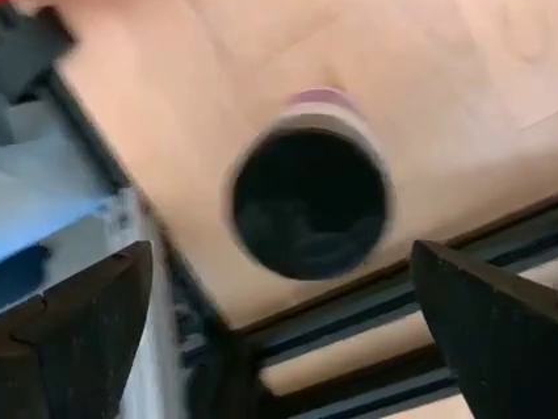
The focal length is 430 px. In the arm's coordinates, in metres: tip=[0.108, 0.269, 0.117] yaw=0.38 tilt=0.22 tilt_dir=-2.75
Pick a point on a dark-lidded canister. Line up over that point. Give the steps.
Dark-lidded canister: at (310, 202)
Spot straight below the gripper: (287, 231)
Offset right in the image ≈ 0.006 m
Offset up in the image ≈ 0.009 m
Image right, in the arm's axes = (cos(yaw), sin(yaw)) = (cos(0.38), sin(0.38)) = (0.929, 0.371)
Image up, in the arm's axes = (-sin(yaw), cos(yaw)) = (-0.371, 0.929)
Move = offset right * image right + offset up * image up = 0.006 * (0.929, 0.371) + 0.009 * (-0.371, 0.929) = (0.002, 0.011) m
New position = tip + move = (0.108, 0.269) + (0.002, 0.011) = (0.110, 0.280) m
Distance to move = sqrt(0.002^2 + 0.011^2) = 0.011 m
Already lined up (within 0.02 m)? 0.011 < 0.02, so yes
